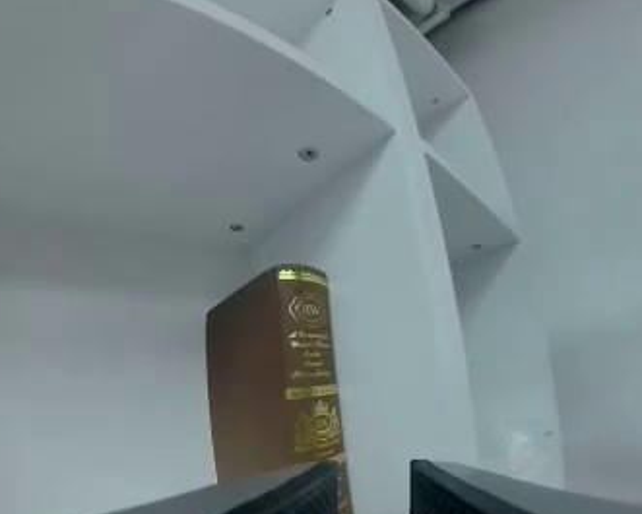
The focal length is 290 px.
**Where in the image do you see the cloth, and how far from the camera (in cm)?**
Not in the image

